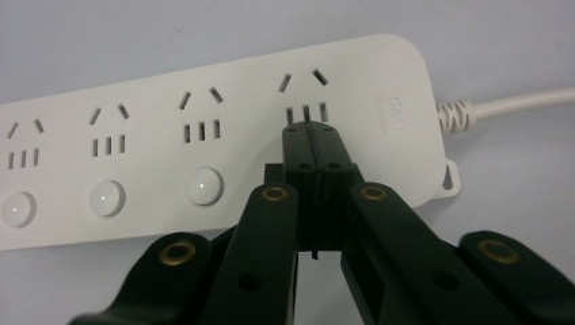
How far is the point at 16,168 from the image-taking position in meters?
0.13

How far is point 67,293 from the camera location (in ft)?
0.50

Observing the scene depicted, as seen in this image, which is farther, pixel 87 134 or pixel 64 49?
pixel 64 49

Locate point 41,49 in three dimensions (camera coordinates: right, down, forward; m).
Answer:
(-0.155, -0.072, 0.184)

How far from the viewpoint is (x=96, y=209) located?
0.12 metres

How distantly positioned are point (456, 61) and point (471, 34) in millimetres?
16

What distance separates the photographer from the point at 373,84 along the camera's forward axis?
0.11m

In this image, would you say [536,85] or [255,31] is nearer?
[536,85]

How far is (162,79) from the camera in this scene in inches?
5.04

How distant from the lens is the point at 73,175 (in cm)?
12.5

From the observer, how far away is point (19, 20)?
193 millimetres

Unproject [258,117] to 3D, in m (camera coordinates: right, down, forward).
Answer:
(-0.012, -0.018, 0.117)

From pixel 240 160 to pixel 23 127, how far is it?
0.349ft

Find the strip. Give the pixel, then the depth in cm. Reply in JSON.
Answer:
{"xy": [137, 88], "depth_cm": 12.9}

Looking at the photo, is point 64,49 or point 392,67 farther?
point 64,49

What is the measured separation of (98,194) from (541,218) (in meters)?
0.18

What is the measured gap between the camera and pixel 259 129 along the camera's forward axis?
11.6cm
